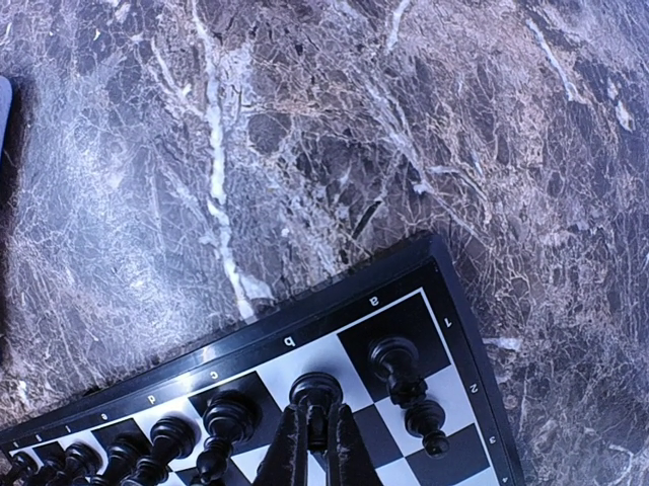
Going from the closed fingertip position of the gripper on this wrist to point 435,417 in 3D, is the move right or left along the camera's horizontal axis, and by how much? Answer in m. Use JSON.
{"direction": "right", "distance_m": 0.043}

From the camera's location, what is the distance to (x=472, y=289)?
0.129 meters

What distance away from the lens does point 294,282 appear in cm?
13.0

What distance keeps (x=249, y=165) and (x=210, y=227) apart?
2.8 centimetres

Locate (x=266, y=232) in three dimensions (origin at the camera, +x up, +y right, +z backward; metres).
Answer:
(0.004, -0.018, -0.128)

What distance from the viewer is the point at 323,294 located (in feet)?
0.376

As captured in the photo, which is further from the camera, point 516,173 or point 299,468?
point 516,173

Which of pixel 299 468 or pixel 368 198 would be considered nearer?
pixel 299 468

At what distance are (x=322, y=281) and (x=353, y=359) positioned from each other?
31mm

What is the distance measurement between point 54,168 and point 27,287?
6.3 centimetres

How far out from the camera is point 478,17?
0.116 m

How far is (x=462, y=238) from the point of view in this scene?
127mm

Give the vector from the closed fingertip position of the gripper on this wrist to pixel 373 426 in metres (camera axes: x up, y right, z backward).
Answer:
(-0.017, 0.022, -0.024)

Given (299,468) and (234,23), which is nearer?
(299,468)

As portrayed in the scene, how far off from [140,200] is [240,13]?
0.088 m

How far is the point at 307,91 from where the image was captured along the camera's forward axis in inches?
4.82

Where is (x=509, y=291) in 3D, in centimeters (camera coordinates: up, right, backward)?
(-2.0, 8.1, -12.8)

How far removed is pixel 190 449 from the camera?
0.383ft

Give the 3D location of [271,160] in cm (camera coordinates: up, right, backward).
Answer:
(3.1, -1.6, -12.6)

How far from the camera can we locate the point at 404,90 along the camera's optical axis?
121 mm

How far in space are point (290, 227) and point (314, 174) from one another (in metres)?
0.021

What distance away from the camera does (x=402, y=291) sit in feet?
0.369

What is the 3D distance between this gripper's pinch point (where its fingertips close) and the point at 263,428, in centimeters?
3.7

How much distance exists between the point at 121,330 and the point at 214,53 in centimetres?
12.4

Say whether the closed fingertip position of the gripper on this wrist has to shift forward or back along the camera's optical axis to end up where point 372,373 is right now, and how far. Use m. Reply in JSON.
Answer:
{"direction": "forward", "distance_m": 0.020}
